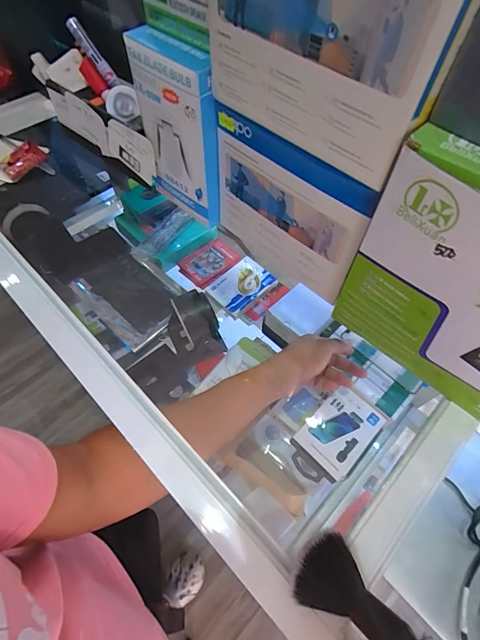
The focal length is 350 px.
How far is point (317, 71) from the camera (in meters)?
0.24

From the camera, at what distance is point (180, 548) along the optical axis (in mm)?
1090

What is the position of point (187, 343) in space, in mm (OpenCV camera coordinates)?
(-95, 43, 631)

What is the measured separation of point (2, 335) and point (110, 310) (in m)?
1.10

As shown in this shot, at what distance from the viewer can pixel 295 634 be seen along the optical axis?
0.25 m

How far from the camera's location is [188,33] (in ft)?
1.07

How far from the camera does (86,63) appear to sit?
436 mm

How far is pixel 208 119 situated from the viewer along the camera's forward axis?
0.34 metres

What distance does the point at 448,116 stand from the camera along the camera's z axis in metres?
0.23

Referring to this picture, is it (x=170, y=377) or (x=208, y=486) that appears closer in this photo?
(x=208, y=486)

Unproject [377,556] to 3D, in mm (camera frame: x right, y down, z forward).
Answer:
(108, 187, 275)

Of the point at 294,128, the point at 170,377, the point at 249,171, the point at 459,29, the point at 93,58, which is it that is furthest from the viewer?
the point at 170,377

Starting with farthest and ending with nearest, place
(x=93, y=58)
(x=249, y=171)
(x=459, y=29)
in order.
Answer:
(x=93, y=58), (x=249, y=171), (x=459, y=29)

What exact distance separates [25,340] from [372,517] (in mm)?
1561

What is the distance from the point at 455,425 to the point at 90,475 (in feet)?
1.13

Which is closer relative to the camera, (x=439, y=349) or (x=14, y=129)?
(x=439, y=349)

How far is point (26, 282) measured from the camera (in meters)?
0.39

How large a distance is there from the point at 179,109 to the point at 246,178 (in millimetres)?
92

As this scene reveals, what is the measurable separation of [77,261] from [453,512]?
30.74 inches

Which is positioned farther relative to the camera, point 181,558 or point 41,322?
point 181,558

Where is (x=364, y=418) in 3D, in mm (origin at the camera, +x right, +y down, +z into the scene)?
(184, 145, 514)

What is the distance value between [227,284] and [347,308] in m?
0.37

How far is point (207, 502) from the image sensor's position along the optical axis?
29.1cm
